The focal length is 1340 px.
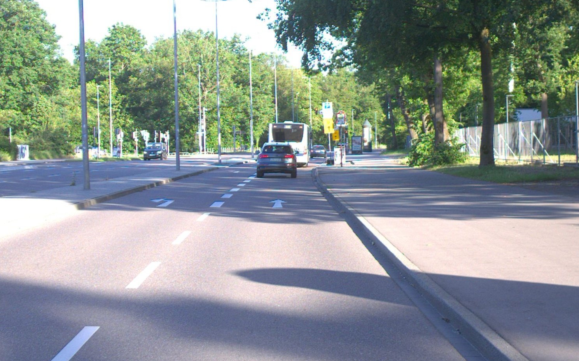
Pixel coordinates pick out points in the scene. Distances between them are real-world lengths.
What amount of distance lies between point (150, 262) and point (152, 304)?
4280mm

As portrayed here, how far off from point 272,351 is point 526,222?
12.5 meters

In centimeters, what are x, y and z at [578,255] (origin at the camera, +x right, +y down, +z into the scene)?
(347, 89, 1619)

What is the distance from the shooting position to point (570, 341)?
9.64 m

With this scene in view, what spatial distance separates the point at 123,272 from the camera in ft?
51.7

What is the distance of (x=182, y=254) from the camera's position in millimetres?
18390

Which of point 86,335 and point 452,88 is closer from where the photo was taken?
point 86,335

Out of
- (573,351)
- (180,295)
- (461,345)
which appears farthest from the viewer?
(180,295)

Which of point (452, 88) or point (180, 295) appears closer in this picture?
point (180, 295)

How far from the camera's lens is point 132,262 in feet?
55.6

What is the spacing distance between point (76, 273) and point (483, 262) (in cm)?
477

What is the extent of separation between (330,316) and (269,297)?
1.68 metres

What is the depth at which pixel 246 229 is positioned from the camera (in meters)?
23.6

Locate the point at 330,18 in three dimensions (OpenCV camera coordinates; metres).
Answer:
(1.51, -5.95, 49.39)

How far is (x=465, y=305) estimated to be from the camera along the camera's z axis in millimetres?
11974

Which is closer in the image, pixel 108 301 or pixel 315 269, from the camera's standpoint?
pixel 108 301

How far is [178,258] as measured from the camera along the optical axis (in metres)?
17.7

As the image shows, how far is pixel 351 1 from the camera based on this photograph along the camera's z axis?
49.2 meters

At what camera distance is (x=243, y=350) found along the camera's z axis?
10.1m

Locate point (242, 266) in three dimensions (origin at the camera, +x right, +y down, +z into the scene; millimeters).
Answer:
(-589, 1068, 16667)

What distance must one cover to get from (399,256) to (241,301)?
508 centimetres

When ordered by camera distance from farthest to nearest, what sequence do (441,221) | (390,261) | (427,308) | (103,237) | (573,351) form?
(441,221)
(103,237)
(390,261)
(427,308)
(573,351)

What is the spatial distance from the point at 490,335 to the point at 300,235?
472 inches
